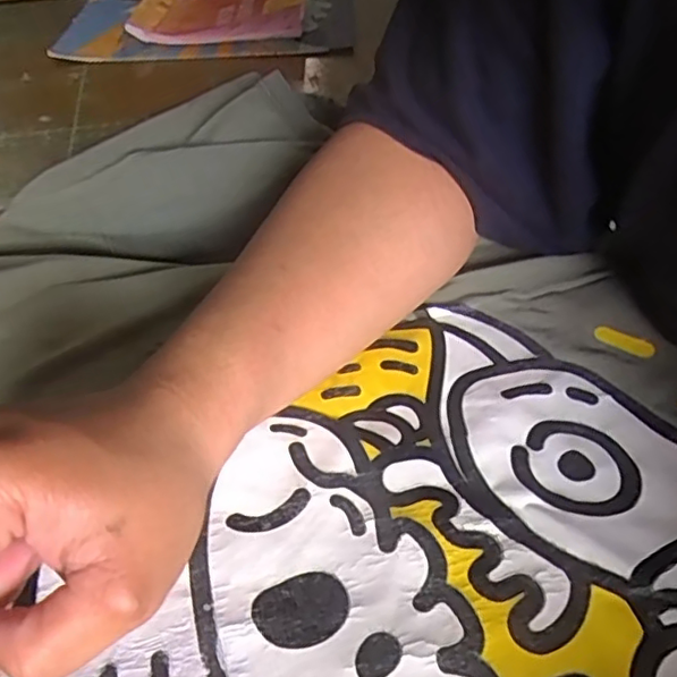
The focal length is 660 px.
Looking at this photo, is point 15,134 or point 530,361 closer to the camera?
point 530,361

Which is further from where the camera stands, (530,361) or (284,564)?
(530,361)

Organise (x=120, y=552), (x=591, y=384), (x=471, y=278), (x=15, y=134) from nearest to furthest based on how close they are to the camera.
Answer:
1. (x=120, y=552)
2. (x=591, y=384)
3. (x=471, y=278)
4. (x=15, y=134)

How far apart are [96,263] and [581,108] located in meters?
0.25

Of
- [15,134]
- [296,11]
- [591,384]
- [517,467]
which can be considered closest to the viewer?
[517,467]

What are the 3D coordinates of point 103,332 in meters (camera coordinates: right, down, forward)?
(-0.111, -0.003, 0.307)

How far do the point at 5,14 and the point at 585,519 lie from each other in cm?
88.4

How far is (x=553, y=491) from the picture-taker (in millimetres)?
247

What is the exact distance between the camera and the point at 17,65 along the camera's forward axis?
54.8 cm

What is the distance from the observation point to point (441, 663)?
0.20 m

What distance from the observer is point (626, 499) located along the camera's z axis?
245 millimetres

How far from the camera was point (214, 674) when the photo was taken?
0.660 ft

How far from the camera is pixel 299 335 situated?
0.25 m

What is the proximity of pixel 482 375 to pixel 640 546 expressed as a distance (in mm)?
91

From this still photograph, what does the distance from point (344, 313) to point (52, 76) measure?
0.43 m

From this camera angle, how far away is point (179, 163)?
400mm

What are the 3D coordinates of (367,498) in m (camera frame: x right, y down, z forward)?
(0.011, 0.060, 0.246)

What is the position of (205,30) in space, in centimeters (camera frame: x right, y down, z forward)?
(-11.7, -27.0, 58.0)

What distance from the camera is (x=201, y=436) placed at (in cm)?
20.8

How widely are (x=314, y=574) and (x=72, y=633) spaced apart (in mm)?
85

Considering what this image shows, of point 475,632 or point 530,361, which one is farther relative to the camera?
point 530,361

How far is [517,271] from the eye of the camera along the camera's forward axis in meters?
0.33

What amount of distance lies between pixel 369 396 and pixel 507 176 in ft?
0.37
